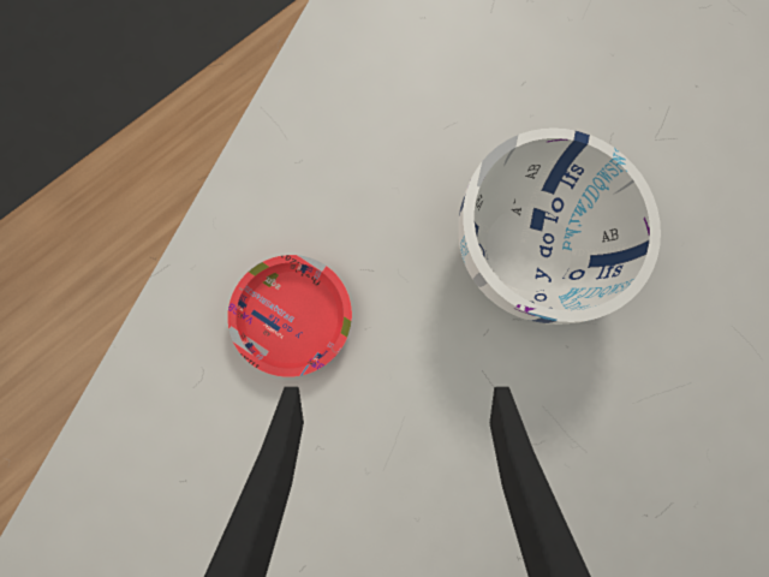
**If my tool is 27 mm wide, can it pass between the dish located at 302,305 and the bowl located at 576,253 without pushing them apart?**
yes

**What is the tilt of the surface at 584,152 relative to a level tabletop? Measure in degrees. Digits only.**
87

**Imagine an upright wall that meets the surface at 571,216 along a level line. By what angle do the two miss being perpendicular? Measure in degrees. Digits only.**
50

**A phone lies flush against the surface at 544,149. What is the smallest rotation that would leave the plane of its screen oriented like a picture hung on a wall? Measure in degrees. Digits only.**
5

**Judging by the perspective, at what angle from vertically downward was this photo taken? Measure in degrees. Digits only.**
12

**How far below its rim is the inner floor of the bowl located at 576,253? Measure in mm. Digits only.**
44

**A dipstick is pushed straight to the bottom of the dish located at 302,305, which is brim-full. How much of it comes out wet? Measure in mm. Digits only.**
7

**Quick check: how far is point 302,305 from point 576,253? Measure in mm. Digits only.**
141

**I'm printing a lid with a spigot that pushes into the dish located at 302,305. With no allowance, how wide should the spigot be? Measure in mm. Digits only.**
51

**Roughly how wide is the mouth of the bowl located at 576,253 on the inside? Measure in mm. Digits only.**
78

